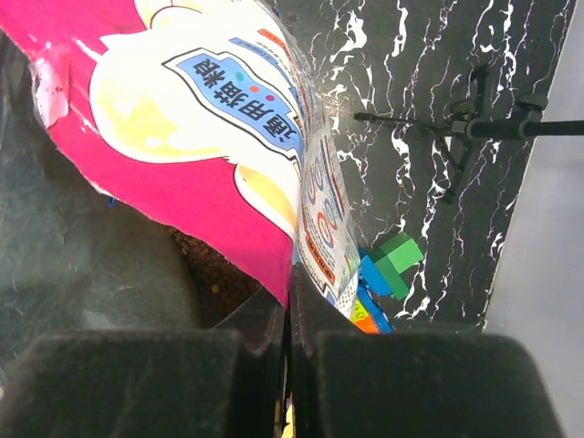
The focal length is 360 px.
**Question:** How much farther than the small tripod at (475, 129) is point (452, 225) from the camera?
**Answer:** ~13.4 centimeters

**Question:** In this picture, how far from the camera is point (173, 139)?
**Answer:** ~11.9 centimeters

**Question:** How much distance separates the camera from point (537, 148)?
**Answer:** ~46.4 centimeters

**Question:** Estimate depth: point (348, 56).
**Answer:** ~41.0 centimeters

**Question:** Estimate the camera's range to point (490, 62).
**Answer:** ~42.8 centimeters

